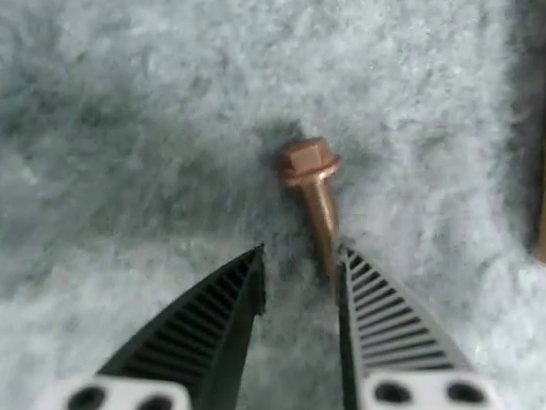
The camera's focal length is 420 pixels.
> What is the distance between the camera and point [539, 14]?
15.3cm
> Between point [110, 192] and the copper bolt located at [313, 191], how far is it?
6.2cm
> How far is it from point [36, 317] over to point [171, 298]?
4.0cm
